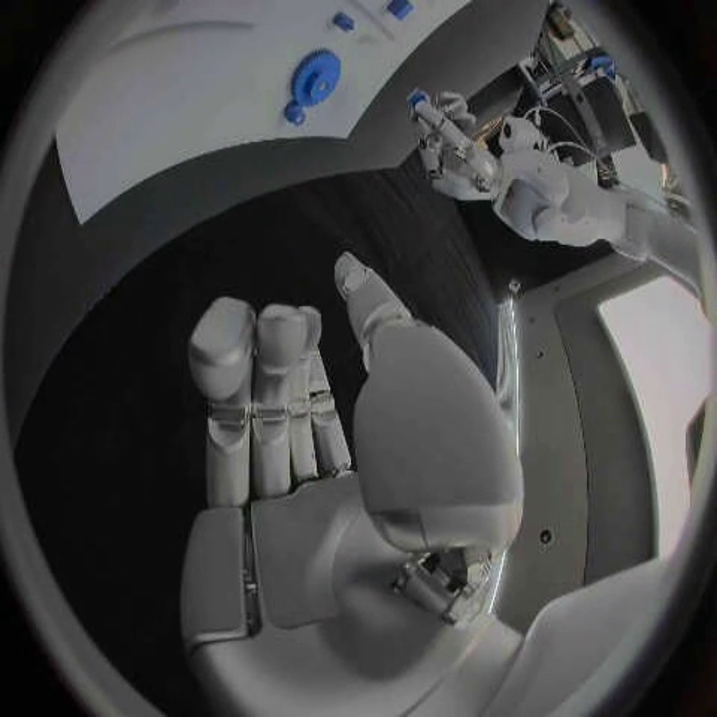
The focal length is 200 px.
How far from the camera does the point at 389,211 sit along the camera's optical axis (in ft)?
3.792

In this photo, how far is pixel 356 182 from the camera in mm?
1004

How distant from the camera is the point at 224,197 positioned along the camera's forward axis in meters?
0.212

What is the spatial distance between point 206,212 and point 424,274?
134.4 cm

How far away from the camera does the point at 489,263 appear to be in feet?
7.607

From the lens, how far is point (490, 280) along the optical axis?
240.6 cm

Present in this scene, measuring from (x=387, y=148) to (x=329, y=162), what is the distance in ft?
0.763

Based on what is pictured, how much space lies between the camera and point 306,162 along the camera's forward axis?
28.6 cm

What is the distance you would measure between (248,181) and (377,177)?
123.4cm

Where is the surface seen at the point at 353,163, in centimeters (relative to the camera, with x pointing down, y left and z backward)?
(-38.3, 0.0, -40.6)

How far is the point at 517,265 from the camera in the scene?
219.9 cm

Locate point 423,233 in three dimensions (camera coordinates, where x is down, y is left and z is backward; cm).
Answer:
(-77.2, -54.3, -138.6)

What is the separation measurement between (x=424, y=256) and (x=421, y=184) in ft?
2.383

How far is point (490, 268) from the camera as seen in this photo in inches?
92.02

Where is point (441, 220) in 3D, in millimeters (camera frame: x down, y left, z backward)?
(-1065, -848, -1655)

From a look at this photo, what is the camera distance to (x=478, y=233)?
2.181m
